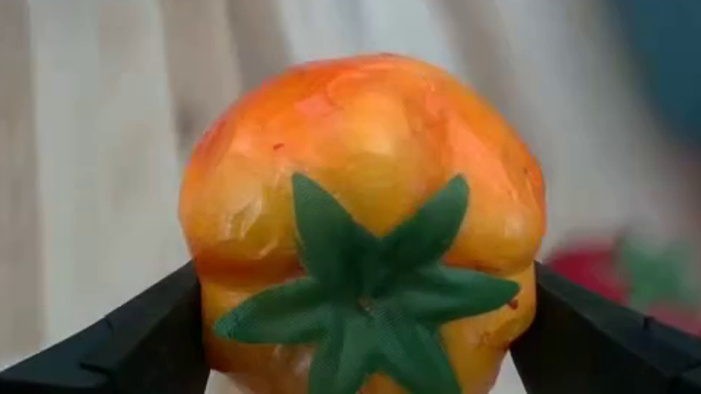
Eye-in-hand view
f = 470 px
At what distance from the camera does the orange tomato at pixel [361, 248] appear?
7.5 cm.

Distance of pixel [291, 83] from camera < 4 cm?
No.

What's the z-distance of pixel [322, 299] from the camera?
7.6 cm.

